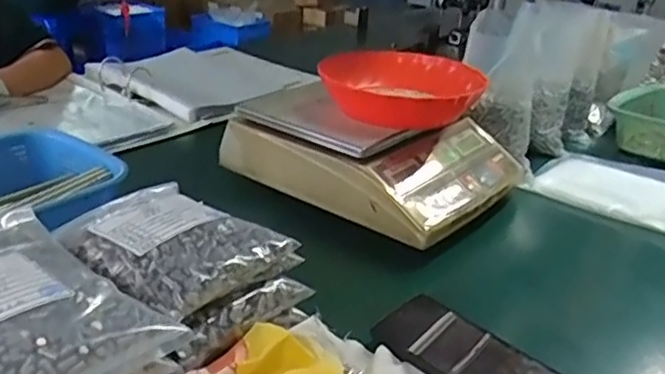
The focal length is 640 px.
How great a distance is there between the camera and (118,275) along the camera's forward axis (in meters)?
0.48

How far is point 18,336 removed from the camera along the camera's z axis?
1.267ft

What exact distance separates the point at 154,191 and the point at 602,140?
0.80 metres

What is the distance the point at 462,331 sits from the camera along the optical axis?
0.56 m

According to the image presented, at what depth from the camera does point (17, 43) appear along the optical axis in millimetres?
1141

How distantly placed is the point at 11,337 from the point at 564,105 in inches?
35.42

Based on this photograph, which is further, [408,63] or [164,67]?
[164,67]

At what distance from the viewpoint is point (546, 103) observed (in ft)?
3.26

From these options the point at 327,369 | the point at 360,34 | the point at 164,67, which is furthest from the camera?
the point at 360,34

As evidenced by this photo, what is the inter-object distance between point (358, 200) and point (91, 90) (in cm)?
63.6

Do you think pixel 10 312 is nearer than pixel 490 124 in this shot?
Yes

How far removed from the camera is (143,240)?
1.656 ft

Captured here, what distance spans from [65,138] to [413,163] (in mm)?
418

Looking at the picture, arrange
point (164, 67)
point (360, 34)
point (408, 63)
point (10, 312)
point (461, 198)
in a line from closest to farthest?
point (10, 312), point (461, 198), point (408, 63), point (164, 67), point (360, 34)

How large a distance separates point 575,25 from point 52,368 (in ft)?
2.94

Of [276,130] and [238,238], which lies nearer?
[238,238]

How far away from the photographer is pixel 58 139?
30.18 inches

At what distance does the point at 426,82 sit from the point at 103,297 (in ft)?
1.82

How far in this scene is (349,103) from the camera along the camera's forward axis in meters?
0.77

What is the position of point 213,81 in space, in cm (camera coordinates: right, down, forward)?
(-24.8, -22.1, 133.1)

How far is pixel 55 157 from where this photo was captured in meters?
0.78

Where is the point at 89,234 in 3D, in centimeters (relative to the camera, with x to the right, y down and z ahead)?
(-19.9, 3.9, 52.1)

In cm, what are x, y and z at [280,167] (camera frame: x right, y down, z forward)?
(-6.5, -2.4, 78.9)
